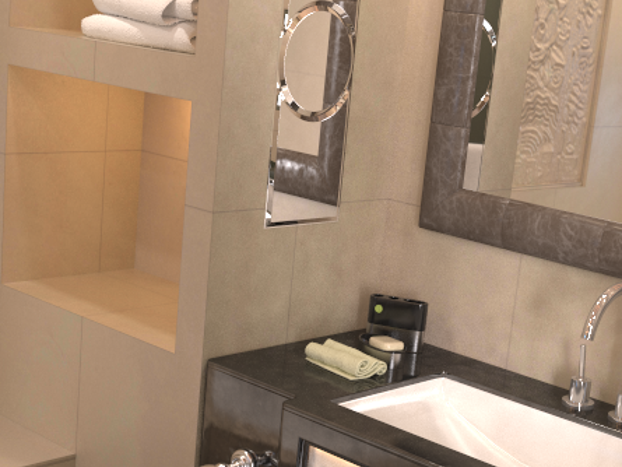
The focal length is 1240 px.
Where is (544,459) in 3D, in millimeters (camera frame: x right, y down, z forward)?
(428, 414, 2238)

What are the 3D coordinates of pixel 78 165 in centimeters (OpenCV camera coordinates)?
(-54, -15, 290)

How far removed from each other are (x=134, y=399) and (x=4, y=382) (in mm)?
475

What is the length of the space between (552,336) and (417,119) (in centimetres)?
54

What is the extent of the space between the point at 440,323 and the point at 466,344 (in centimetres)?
8

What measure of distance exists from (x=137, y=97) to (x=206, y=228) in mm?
774

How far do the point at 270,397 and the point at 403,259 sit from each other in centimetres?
54

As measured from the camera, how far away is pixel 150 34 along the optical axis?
244cm

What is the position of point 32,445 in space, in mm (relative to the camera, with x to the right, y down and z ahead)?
(-603, 460, 2692)

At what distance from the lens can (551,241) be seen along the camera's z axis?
7.63ft

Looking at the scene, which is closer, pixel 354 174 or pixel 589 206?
pixel 589 206

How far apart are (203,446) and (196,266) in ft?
1.14

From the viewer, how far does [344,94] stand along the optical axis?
2490mm

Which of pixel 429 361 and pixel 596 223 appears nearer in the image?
pixel 596 223

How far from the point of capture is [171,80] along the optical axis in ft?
7.72

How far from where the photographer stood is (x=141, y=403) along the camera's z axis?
249 cm

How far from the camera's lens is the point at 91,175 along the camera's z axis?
2.93m

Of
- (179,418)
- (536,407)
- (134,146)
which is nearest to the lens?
(536,407)

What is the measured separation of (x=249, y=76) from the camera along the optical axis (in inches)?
90.5

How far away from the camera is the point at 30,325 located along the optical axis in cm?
275

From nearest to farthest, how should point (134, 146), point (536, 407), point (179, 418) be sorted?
point (536, 407) → point (179, 418) → point (134, 146)

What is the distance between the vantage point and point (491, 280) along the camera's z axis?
248 cm

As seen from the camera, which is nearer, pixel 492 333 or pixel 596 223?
pixel 596 223
